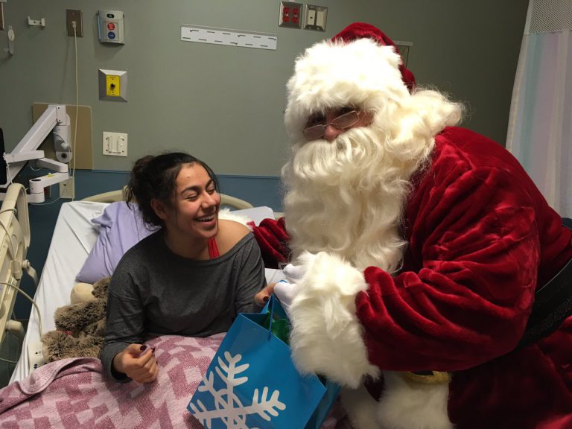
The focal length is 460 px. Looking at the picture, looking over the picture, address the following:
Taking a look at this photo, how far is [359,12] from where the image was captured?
2.52 metres

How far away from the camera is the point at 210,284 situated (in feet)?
4.63

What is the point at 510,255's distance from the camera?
86 cm

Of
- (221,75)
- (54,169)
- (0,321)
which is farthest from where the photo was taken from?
(221,75)

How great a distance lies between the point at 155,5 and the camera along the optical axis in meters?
2.28

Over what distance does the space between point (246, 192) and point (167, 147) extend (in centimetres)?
53

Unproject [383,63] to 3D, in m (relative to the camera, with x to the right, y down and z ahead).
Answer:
(0.25, -0.39, 1.17)

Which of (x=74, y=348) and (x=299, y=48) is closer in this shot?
(x=74, y=348)

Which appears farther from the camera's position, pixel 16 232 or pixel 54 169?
pixel 54 169

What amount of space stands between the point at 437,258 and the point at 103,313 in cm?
120

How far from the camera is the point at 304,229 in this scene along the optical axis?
48.0 inches

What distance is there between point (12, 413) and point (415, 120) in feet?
4.31

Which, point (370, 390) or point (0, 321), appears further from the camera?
point (0, 321)

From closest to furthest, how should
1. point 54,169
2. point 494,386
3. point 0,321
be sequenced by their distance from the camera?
point 494,386, point 0,321, point 54,169

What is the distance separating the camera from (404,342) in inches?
34.9

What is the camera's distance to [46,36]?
2244 mm

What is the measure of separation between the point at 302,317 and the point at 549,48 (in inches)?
76.7

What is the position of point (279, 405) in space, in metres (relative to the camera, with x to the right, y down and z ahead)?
(-0.01, 0.42, 1.01)

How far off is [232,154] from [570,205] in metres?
1.73

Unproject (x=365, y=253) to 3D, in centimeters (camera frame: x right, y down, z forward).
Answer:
(19, 10, 111)

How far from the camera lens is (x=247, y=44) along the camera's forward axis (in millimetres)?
2432

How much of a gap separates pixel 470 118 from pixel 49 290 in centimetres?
254

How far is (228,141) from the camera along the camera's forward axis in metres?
2.59
